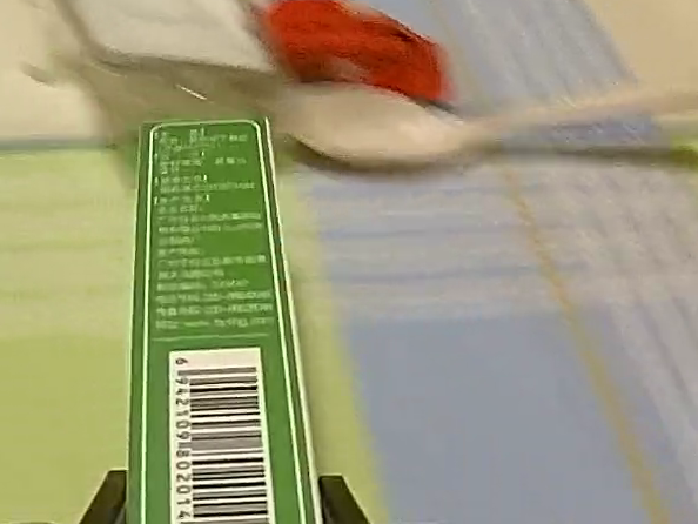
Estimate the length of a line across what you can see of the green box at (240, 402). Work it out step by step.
Real size ≈ 2.9 cm
Edges: (130, 407), (303, 400)
Apparent size = √((303 − 130)² + (407 − 400)²) = 173 px
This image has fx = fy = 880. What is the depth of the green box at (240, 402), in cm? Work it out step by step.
Depth = focal length × real size / apparent size = 880 × 2.9 / 173 = 14.8 cm
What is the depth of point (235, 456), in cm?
13.7
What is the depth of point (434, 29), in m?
0.333
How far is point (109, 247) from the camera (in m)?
0.253
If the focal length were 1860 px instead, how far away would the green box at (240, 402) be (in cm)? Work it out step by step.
Depth = focal length × real size / apparent size = 1860 × 2.9 / 173 = 31.2 cm
